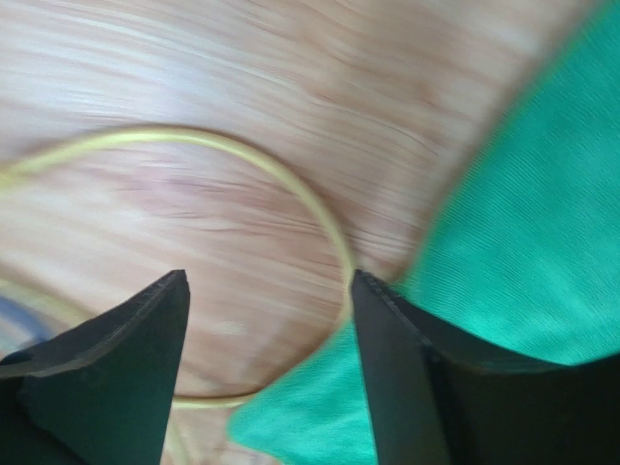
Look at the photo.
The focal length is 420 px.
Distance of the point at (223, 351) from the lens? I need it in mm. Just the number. 251
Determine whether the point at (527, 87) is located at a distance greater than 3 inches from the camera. yes
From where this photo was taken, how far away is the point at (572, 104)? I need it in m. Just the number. 0.162
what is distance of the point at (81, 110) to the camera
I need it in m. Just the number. 0.194
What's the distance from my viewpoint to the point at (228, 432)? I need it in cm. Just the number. 27.9
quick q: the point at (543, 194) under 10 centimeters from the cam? no
